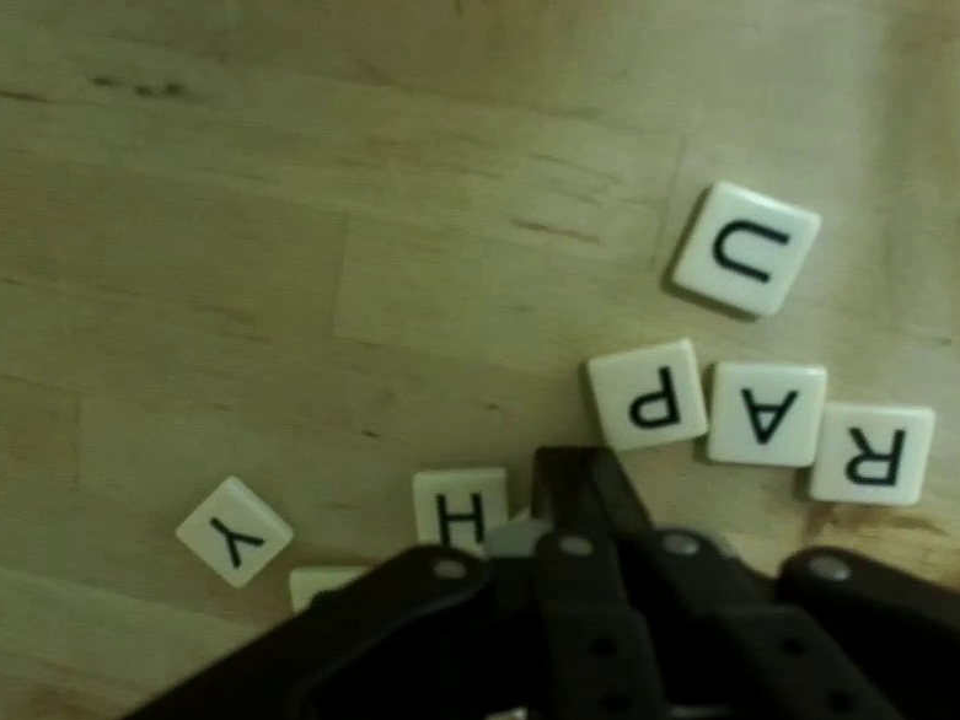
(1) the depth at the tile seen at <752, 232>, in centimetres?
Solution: Somewhere near 15.2 cm.
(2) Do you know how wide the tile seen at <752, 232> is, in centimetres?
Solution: That'd be about 1.9 cm.
